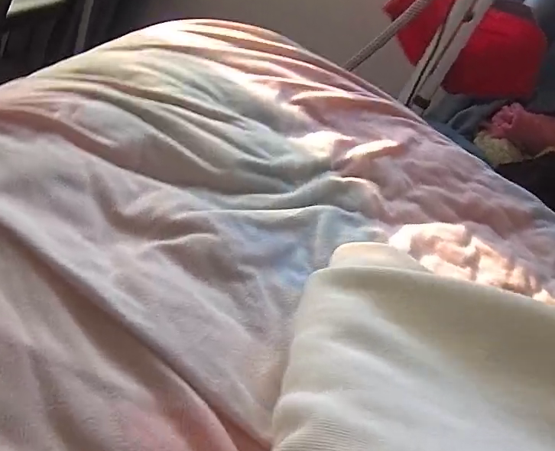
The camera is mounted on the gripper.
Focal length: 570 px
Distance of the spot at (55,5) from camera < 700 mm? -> No
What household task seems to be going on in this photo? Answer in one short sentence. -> Bedding or other cloth seems to be getting tidied or folded.
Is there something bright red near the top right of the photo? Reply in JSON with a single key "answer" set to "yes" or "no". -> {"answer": "yes"}
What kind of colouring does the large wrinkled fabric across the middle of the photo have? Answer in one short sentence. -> It has soft, blended pastel patches of pink, green and blue, like tie-dye.
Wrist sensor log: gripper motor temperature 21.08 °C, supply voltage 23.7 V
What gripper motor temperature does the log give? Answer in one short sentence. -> The gripper motor temperature is 21.08 °C.
